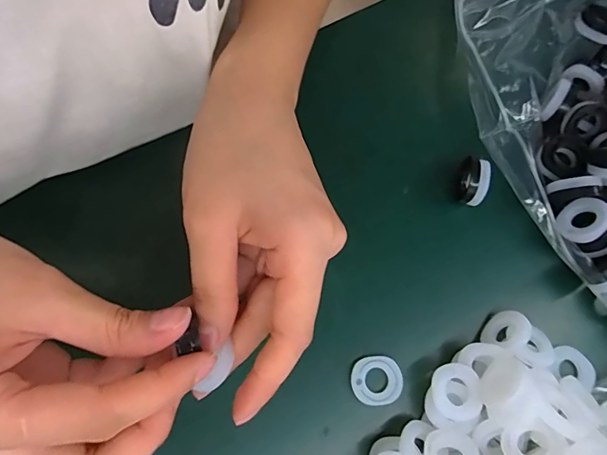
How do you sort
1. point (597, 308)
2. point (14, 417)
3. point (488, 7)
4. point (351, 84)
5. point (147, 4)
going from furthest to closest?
1. point (351, 84)
2. point (488, 7)
3. point (597, 308)
4. point (147, 4)
5. point (14, 417)

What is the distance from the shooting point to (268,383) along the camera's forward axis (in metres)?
0.167

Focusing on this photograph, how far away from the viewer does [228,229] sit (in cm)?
17.1

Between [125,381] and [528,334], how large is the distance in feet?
0.655

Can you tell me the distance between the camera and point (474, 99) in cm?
28.0

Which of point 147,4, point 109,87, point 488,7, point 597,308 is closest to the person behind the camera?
point 147,4

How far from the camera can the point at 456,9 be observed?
298 mm

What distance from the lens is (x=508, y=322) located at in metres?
0.242

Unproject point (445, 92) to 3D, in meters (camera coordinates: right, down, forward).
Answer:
(0.095, -0.091, 0.295)

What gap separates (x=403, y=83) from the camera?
31.5 centimetres

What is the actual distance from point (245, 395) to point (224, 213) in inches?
2.78

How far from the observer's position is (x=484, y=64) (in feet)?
0.887

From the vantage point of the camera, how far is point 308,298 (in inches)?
6.43

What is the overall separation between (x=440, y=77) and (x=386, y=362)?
0.627 feet

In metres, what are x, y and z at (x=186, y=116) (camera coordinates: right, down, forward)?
(-0.067, -0.064, 0.252)

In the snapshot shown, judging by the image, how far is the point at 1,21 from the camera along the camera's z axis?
14.8 centimetres

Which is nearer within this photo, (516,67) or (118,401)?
(118,401)

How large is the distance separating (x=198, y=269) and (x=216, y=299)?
0.014m

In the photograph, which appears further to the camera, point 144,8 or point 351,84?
point 351,84

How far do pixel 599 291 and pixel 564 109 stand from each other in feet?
0.369

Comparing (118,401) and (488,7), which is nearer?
(118,401)

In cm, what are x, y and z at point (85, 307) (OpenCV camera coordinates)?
(-7.7, 2.8, 15.5)
